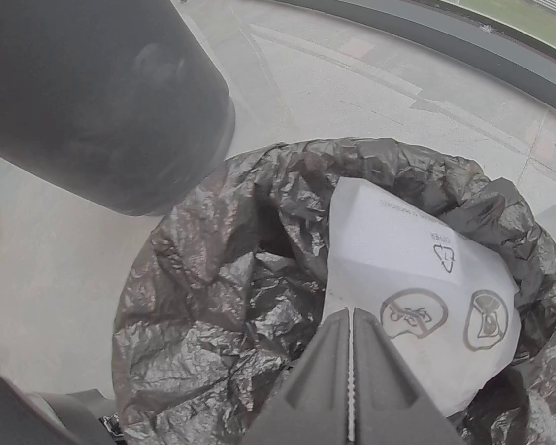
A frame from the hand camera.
The depth gap between pixel (192, 106) and the farther pixel (225, 39) is twenty-three centimetres.
Pixel (274, 11) lies at roughly fifty-three centimetres from the camera.
Of pixel (261, 135) and pixel (172, 102), the one nearer the lens is pixel (172, 102).
The distance between the lens and pixel (376, 30) is forty centimetres.
Pixel (155, 170) appears at a camera distance of thirty-five centimetres.
Pixel (155, 170) and pixel (225, 39) are forty-four centimetres apart.
distance from pixel (274, 11) to pixel (261, 135) is roughly forty centimetres
Pixel (192, 106) and pixel (376, 30) sit about thirty-nine centimetres from each other.
